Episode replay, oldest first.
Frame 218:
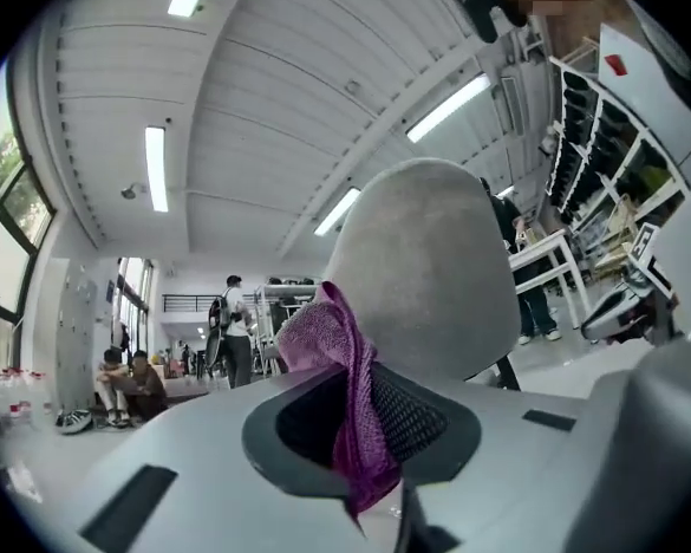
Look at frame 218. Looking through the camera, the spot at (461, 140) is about 213 cm away.
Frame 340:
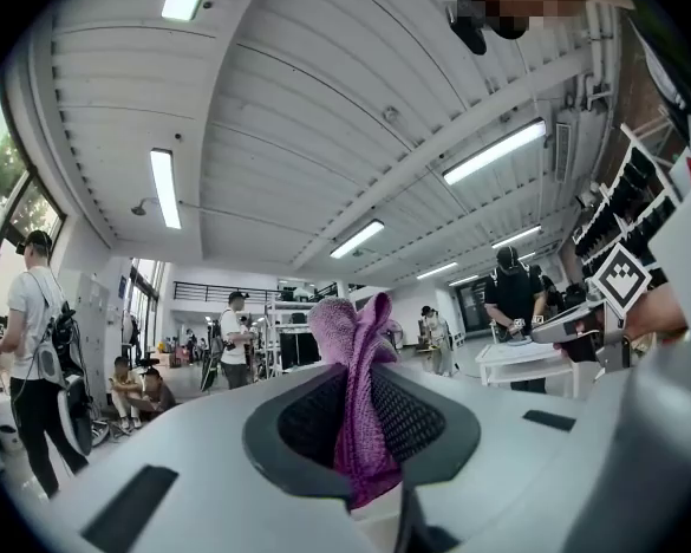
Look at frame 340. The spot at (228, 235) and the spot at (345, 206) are 203 cm apart.
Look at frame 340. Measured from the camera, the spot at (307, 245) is 343 cm away.
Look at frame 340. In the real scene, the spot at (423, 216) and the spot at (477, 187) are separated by 101 cm, point to point.
